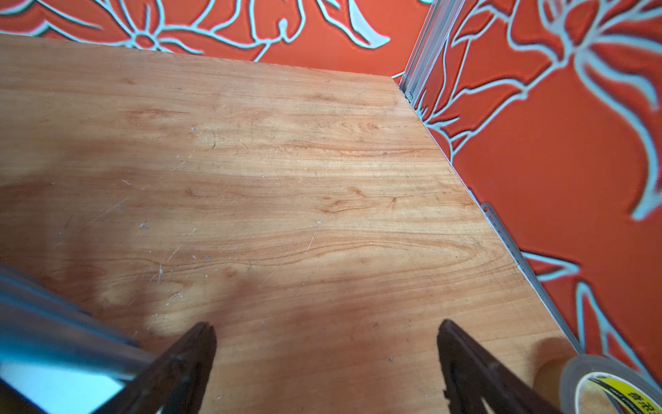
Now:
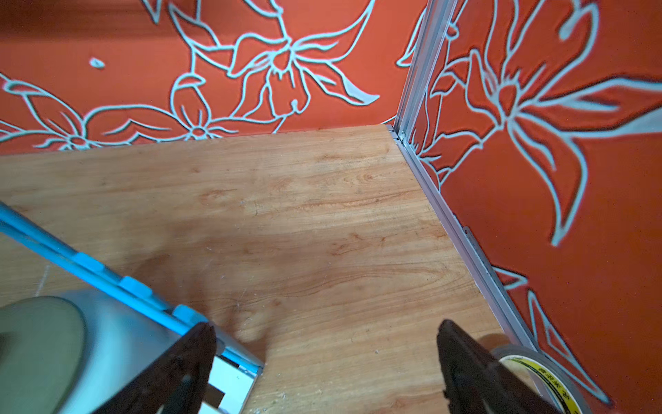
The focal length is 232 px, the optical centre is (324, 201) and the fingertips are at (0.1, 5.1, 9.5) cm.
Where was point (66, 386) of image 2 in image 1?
out of view
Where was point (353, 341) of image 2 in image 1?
[354, 341]
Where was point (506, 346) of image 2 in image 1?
[584, 358]
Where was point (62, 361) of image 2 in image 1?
out of view
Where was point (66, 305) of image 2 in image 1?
out of view
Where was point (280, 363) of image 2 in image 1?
[224, 376]
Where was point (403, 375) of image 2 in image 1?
[433, 400]
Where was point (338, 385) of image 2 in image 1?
out of view
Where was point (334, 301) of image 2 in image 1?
[325, 276]
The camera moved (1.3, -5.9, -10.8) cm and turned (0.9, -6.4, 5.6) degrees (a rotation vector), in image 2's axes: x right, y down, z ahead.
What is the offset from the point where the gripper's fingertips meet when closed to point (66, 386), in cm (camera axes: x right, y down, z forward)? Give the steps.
In image 1: out of view, so can't triangulate
Depth by eye ≈ 15.2 cm
Right of the camera ≈ -16.9 cm
Down from the camera ≈ 11.3 cm
From the fingertips = (right, down, depth) − fingertips = (-16.9, 11.3, 15.2) − (0.1, 5.1, 9.5) = (-17.0, 6.2, 5.7) cm
Is that point where the fingertips would close? no
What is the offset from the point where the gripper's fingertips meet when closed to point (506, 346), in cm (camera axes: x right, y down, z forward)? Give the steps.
In image 1: (584, 358)
Lens distortion: small
Corrected for the turn = (584, 358) rotated by (-0.9, 6.4, -5.6) degrees = (673, 357)
Shift in x = 673 − 506 = 167 px
Pixels from centre = 673 − 324 = 349 px
Depth = (focal length × move right − pixels from centre × move ahead) / shift = (232 × 1.3 − 349 × (-10.8)) / 167 = (301.6 − (-3769.2)) / 167 = 4070.8 / 167 = 24.4 cm
Right of the camera ≈ 19.3 cm
Down from the camera ≈ 14.3 cm
From the fingertips = (right, down, depth) − fingertips = (19.3, 14.3, 24.4) − (0.1, 5.1, 9.5) = (19.2, 9.2, 14.9) cm
Is that point where the fingertips would close? no
